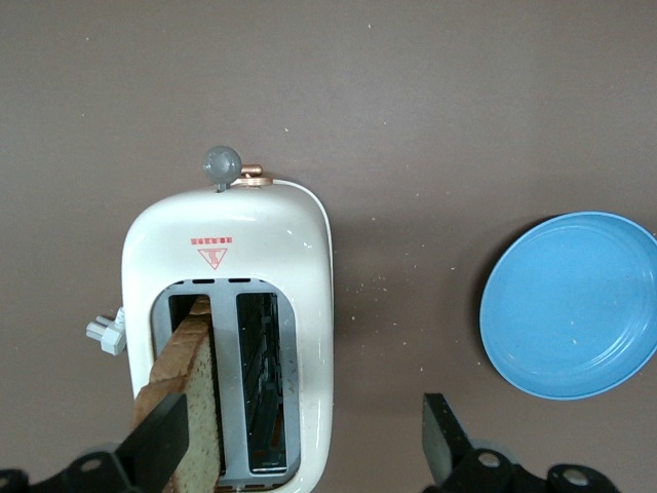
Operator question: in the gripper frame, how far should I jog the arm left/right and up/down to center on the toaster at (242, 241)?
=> The in-plane displacement from the gripper axis to the toaster at (242, 241) amounts to 1.7 in to the left and 2.4 in up.
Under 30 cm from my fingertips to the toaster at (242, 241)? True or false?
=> True.
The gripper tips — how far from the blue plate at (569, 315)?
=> From the end effector fingertips to the blue plate at (569, 315) it is 14.3 in.
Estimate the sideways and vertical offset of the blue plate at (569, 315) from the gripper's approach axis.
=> The sideways and vertical offset from the gripper's axis to the blue plate at (569, 315) is 10.3 in to the right and 1.1 in down.
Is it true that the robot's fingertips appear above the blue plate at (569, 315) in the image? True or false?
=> False.
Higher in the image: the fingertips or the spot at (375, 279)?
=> The spot at (375, 279) is higher in the image.
